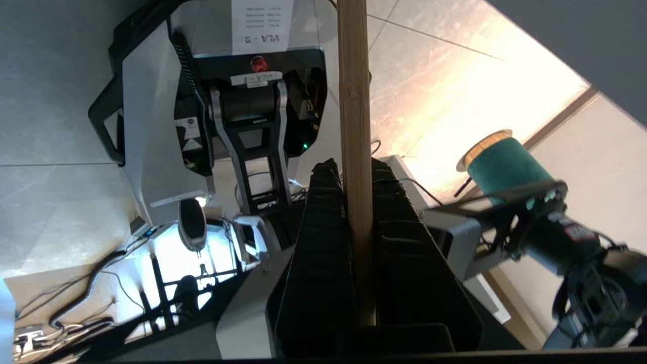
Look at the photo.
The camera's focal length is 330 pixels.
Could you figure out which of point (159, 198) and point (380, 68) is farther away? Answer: point (380, 68)
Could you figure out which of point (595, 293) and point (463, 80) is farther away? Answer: point (463, 80)
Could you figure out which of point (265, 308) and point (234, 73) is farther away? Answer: point (234, 73)
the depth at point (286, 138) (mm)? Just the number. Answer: 861
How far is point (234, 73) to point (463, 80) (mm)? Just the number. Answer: 1024
